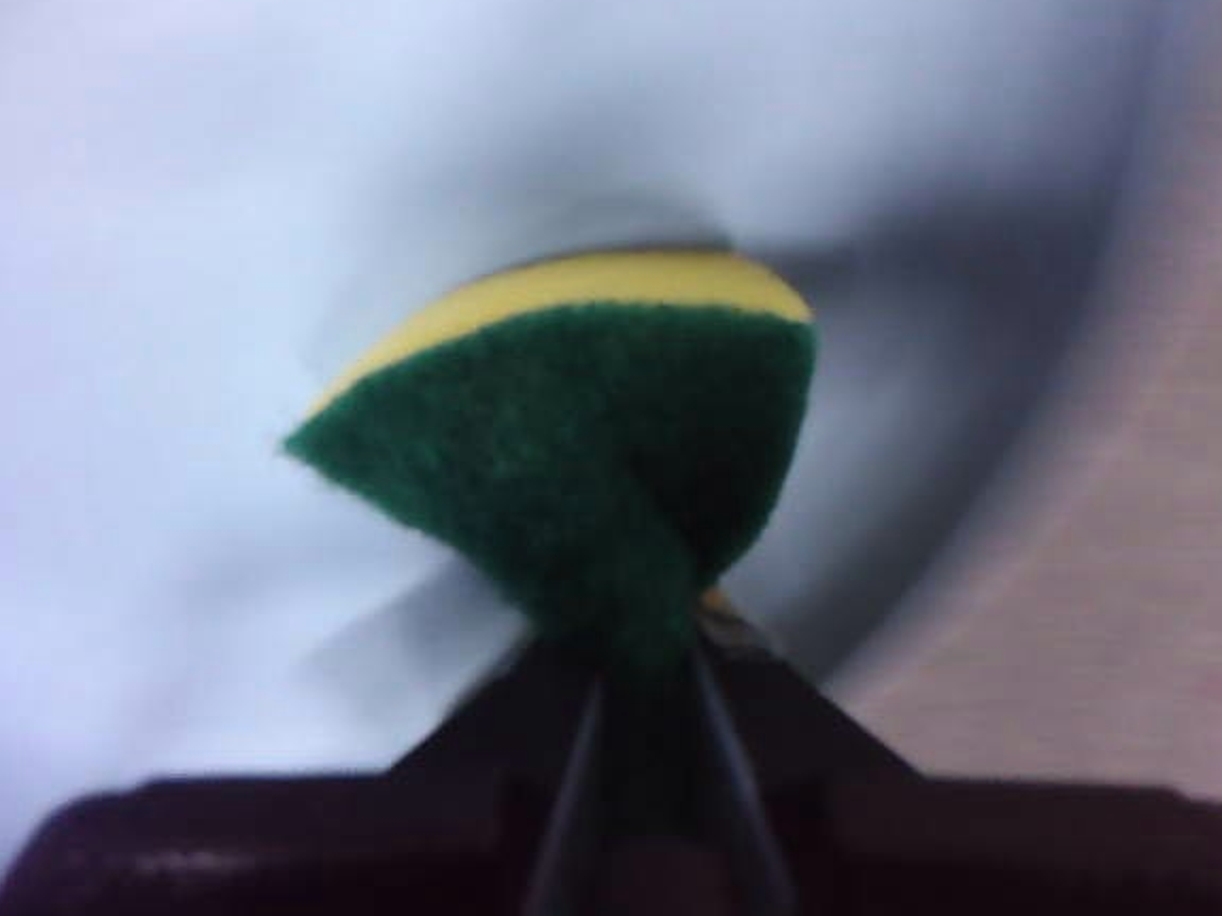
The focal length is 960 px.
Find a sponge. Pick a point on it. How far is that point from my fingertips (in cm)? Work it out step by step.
Where the fingertips would meet: pixel (645, 592), depth ≈ 13.4 cm
Sponge: pixel (583, 419), depth ≈ 14.0 cm
Forward = object depth - fingertip depth = 14.0 - 13.4 = 0.6 cm
Right of the fingertips ≈ -0.9 cm
Down from the fingertips ≈ -2.4 cm
Distance = sqrt(forward^2 + right^2 + down^2) = sqrt(0.6^2 + (-0.9)^2 + (-2.4)^2) = 2.6 cm
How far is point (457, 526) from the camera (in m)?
0.136
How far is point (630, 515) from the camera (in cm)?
12.9
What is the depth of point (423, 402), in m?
0.144
